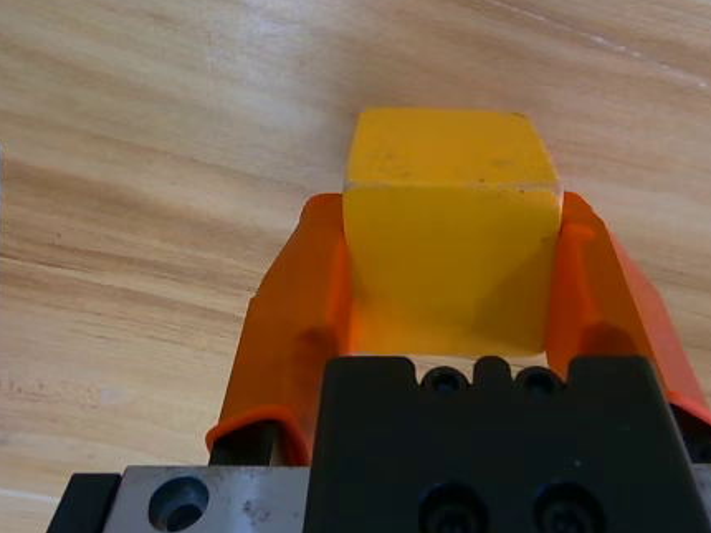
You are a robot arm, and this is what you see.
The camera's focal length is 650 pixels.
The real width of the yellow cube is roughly 1.6 inches.
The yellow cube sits 4.7 inches from the camera.
